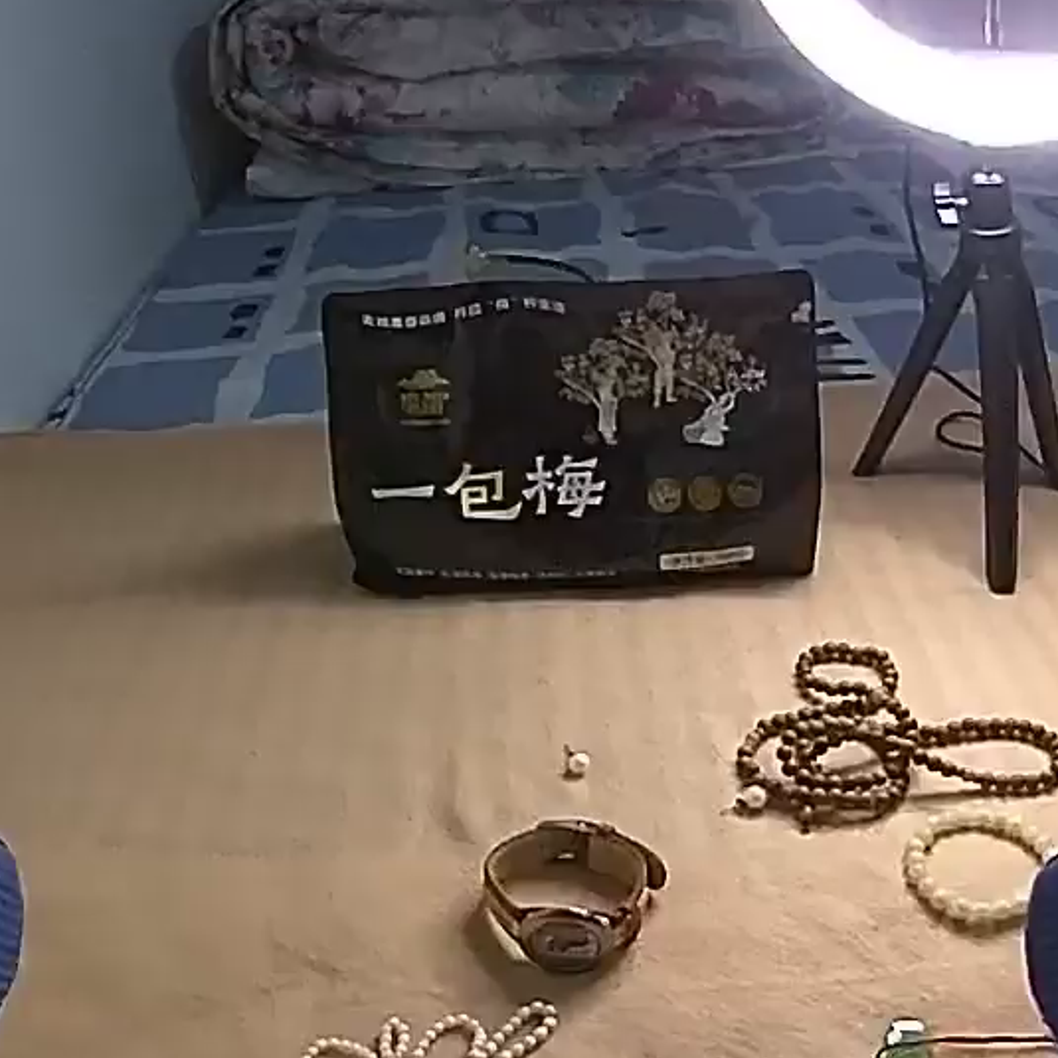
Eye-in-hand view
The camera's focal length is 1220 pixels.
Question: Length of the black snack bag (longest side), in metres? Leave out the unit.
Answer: 0.232

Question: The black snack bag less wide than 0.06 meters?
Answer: no

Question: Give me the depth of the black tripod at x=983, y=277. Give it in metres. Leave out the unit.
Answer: 0.565

